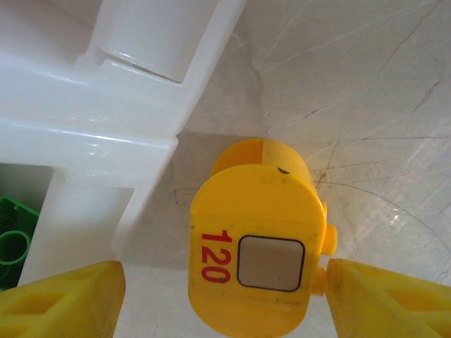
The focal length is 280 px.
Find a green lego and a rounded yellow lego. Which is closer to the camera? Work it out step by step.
Green lego: at (13, 236), depth ≈ 11.2 cm
Rounded yellow lego: at (257, 253), depth ≈ 8.0 cm
Comparison: 8.0 < 11.2
Answer: rounded yellow lego
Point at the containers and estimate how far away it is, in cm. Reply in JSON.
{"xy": [120, 105], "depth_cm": 5.5}
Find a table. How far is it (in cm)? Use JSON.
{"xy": [352, 84], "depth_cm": 9.0}
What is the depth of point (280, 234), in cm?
7.7
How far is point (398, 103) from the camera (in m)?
0.09
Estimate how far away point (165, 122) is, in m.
0.07
